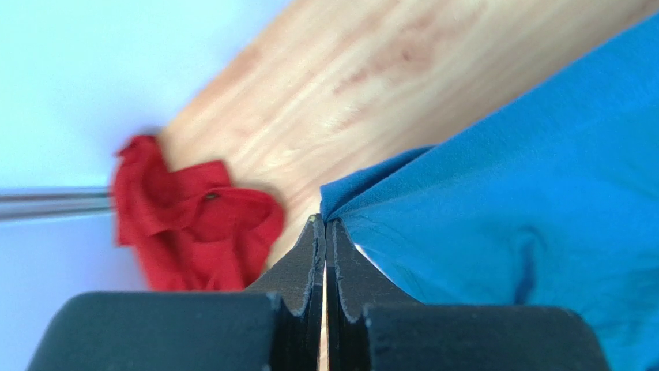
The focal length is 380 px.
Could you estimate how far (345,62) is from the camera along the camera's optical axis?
1.406 ft

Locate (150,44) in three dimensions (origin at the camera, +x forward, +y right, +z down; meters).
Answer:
(0.387, -0.187, -0.148)

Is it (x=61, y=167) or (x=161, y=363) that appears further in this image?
(x=61, y=167)

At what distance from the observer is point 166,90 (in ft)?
1.516

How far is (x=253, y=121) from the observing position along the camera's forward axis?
0.471 m

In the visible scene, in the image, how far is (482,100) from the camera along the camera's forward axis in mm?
379

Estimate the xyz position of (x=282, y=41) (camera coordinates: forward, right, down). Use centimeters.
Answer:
(45.6, -5.7, -17.6)

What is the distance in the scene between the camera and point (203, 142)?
497 mm

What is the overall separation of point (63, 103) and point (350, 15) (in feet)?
1.058

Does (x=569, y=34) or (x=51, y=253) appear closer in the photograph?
(x=569, y=34)

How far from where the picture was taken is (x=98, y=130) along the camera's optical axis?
1.472ft

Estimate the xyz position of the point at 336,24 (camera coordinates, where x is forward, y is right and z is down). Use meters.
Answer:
(0.432, 0.008, -0.187)

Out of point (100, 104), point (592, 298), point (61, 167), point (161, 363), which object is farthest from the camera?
point (61, 167)

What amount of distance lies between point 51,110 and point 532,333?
1.552 feet

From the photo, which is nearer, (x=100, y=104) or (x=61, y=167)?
(x=100, y=104)

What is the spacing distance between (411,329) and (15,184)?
56.3 cm

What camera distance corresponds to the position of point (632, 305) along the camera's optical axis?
0.324 m

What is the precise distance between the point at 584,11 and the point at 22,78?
52.3 centimetres

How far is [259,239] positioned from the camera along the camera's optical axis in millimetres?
428

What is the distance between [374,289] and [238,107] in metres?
0.436

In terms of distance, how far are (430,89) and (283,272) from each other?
0.352 m

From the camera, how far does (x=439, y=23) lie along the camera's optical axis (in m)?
0.393

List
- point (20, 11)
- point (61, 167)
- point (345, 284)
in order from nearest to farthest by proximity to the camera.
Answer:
1. point (345, 284)
2. point (20, 11)
3. point (61, 167)
